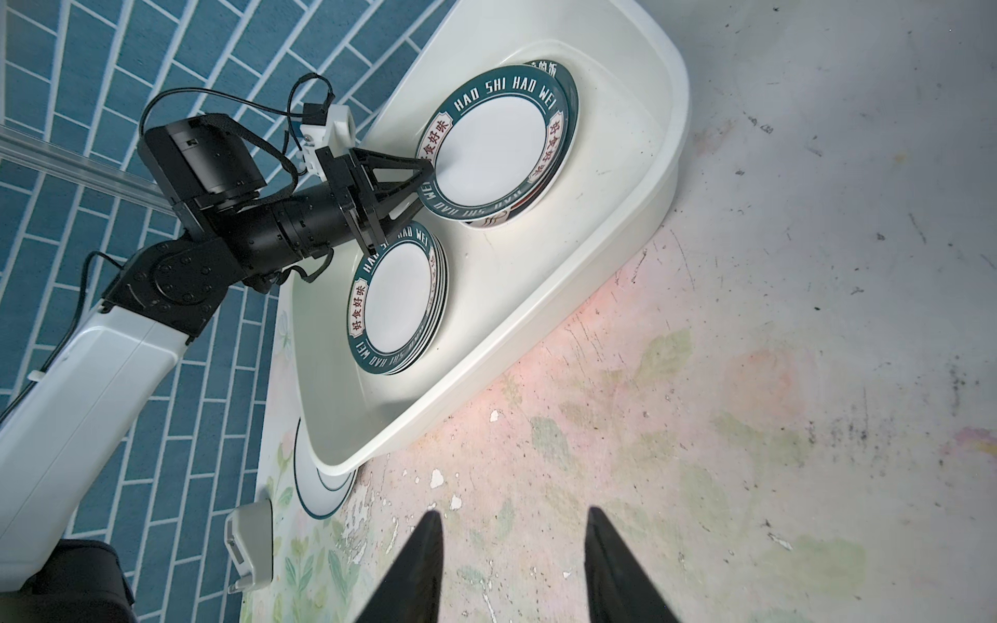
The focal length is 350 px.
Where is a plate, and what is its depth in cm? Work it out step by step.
Position in the image: (493, 144)
Opposite edges: (420, 197), (562, 87)
Size in pixels = √((562 − 420)² + (197 − 87)²) = 180 px
Real size ≈ 18.2 cm
Distance = focal length × real size ÷ size in pixels = 350 × 18.2 ÷ 180 = 35.4 cm
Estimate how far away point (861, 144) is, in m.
0.220
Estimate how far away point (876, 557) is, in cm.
18.5
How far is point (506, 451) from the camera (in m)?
0.332
